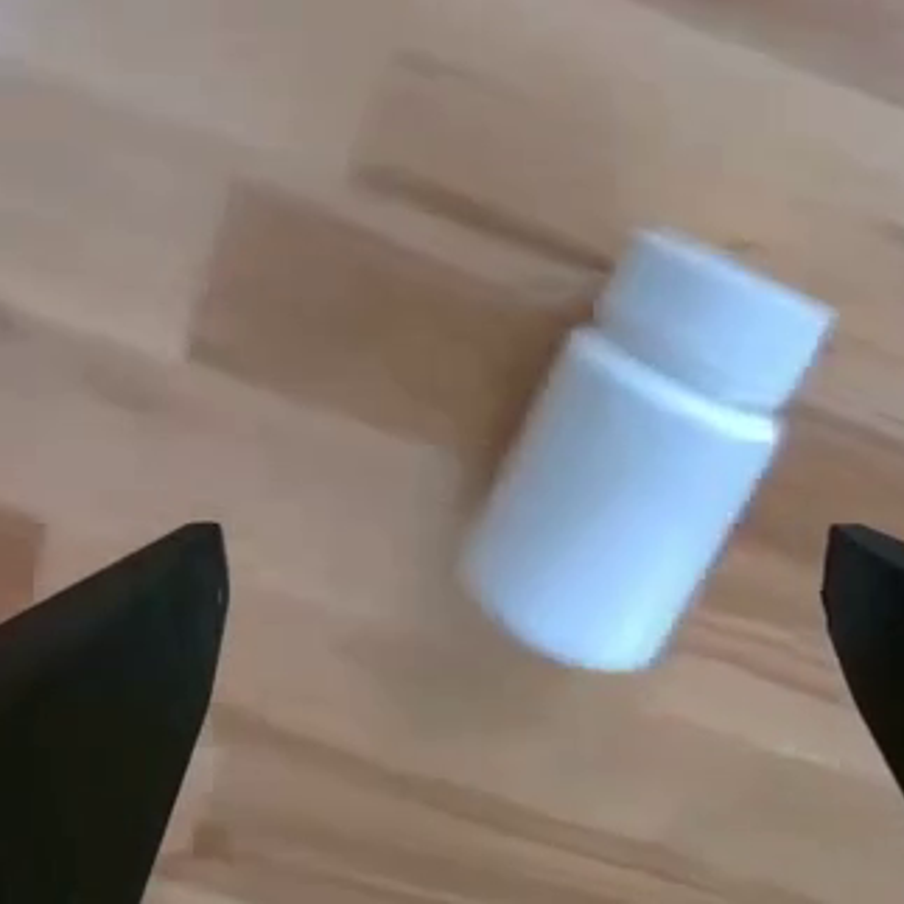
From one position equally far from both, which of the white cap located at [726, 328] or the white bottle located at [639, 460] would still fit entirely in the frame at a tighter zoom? The white cap.
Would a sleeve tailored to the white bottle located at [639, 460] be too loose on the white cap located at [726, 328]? Yes.
